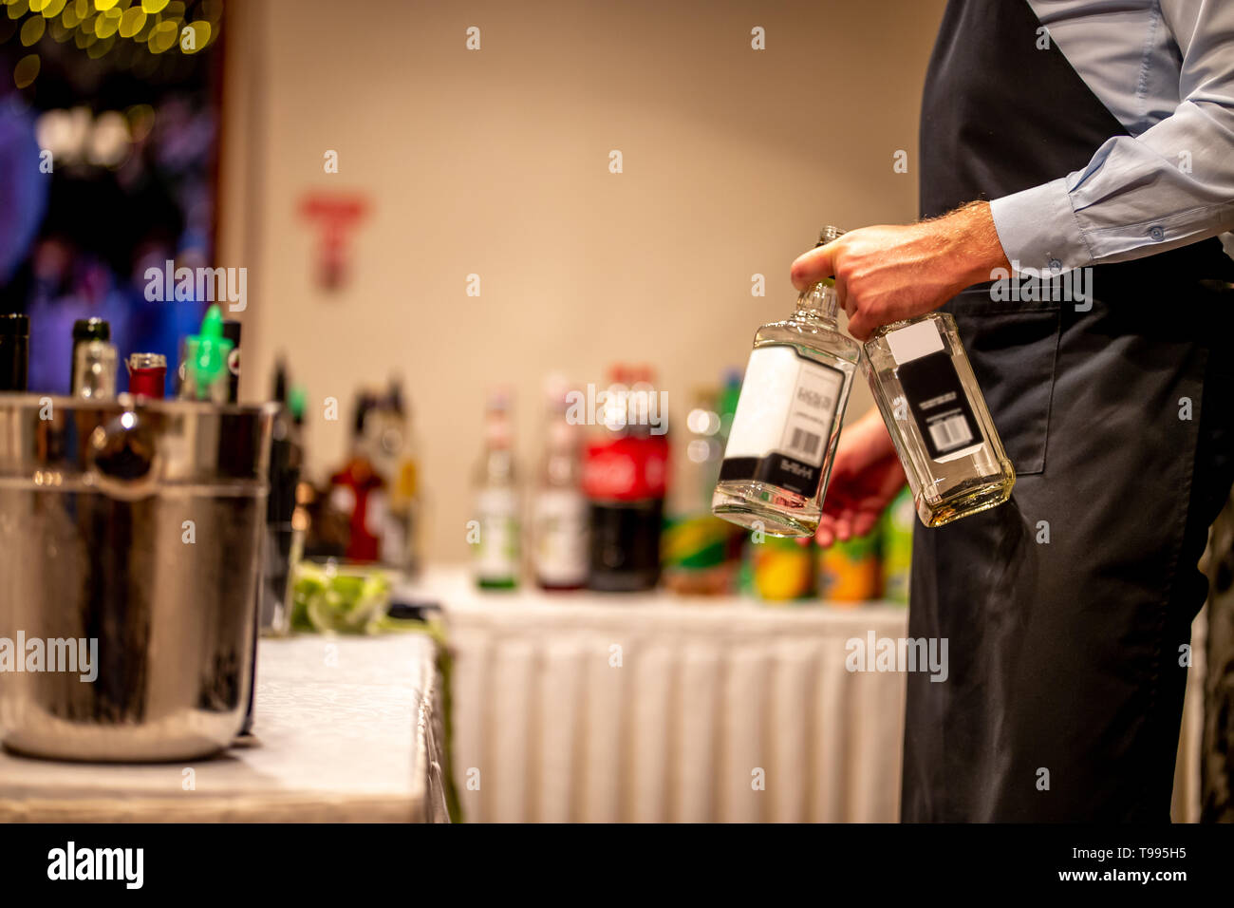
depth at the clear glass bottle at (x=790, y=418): 1.4 m
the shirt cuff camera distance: 1.4 m
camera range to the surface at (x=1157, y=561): 1.4 m
